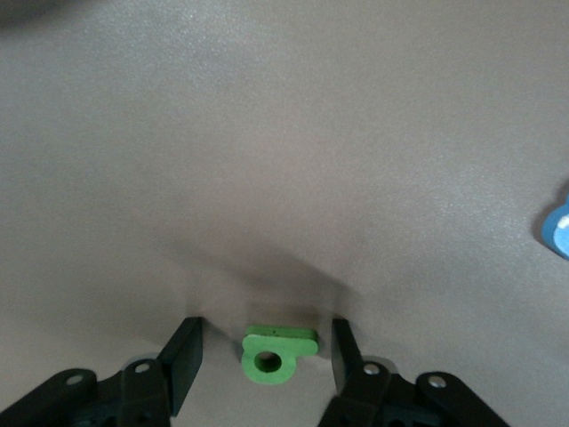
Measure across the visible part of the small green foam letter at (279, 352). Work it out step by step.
Physical size: about 2.6 cm
Endpoints: (277, 383), (281, 326)
Apparent size = sqrt((281 - 277)^2 + (383 - 326)^2) = 57 px
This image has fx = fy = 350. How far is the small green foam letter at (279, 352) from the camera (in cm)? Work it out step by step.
Distance from the camera = focal length * physical size / apparent size = 350 * 2.6 / 57 = 16.0 cm
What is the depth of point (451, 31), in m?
0.125
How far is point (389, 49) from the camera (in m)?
0.127
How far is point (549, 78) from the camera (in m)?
0.127
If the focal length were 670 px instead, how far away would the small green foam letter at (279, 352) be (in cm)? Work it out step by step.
Distance from the camera = focal length * physical size / apparent size = 670 * 2.6 / 57 = 30.6 cm
